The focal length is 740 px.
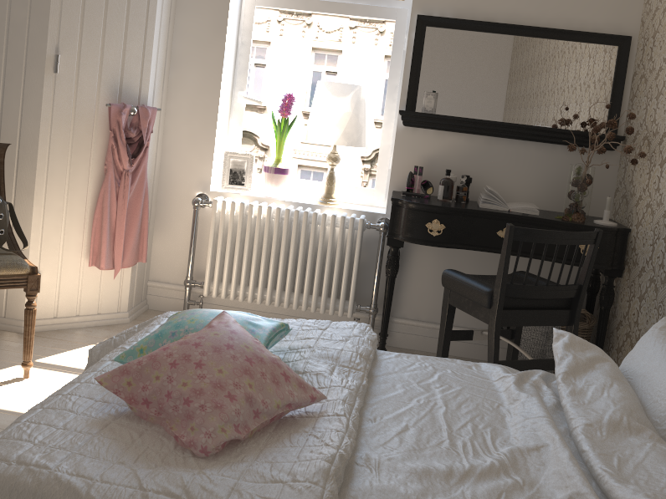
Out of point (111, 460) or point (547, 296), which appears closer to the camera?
point (111, 460)

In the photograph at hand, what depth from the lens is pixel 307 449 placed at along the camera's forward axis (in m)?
1.51

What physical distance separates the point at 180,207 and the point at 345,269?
973 millimetres

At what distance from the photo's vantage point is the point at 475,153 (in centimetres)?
377

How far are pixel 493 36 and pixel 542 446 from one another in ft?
8.15

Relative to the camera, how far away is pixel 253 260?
383cm

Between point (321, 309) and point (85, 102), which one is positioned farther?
point (321, 309)

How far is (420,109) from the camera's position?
3.76 metres

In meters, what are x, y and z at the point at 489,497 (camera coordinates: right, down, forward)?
(0.30, 0.48, 1.51)

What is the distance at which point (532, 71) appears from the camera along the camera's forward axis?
12.0 ft

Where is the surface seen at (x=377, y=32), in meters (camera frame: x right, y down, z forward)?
(0.25, -1.19, 3.96)

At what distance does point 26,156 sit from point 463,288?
6.72 ft

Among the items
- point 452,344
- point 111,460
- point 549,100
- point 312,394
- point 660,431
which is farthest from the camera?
point 452,344

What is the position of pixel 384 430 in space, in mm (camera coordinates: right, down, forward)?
(119, 419, 1774)

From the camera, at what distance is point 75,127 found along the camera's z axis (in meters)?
3.42

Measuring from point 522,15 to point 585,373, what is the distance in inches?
85.3

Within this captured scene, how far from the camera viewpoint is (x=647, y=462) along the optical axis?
163cm

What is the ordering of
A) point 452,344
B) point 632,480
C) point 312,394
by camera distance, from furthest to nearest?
point 452,344 → point 312,394 → point 632,480

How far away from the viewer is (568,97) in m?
3.67

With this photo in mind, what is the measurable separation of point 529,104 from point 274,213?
1409 mm

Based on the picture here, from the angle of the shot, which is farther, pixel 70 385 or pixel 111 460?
pixel 70 385

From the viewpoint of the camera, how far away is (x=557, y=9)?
11.8 ft

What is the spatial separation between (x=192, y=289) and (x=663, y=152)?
2.42 metres
